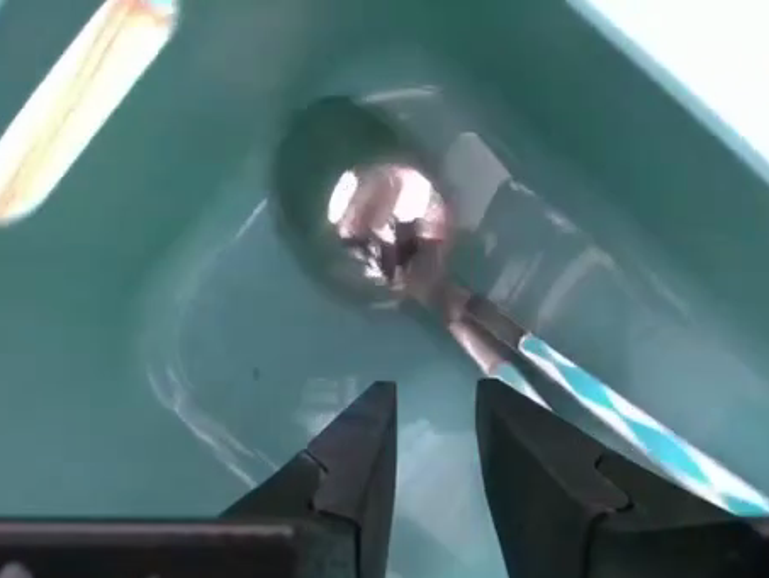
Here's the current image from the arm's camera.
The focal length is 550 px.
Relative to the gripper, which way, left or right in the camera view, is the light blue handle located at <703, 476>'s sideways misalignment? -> right
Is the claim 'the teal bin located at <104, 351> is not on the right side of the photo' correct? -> yes
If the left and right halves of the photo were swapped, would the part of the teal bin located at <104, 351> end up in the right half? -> yes
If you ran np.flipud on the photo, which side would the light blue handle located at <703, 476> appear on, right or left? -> right
